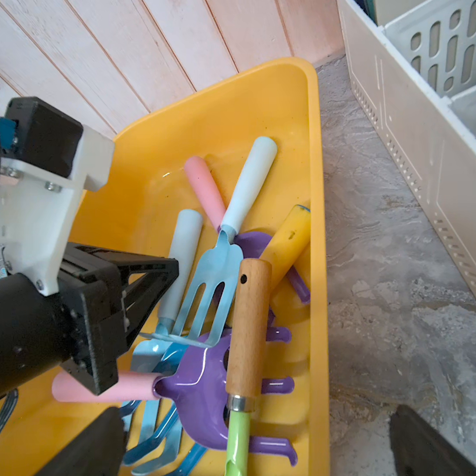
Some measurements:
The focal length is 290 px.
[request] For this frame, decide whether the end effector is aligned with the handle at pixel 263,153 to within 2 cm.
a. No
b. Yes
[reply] a. No
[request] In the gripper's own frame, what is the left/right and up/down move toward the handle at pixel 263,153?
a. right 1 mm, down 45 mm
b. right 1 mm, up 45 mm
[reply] b. right 1 mm, up 45 mm
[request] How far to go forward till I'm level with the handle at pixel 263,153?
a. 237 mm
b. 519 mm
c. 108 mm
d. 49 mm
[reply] a. 237 mm
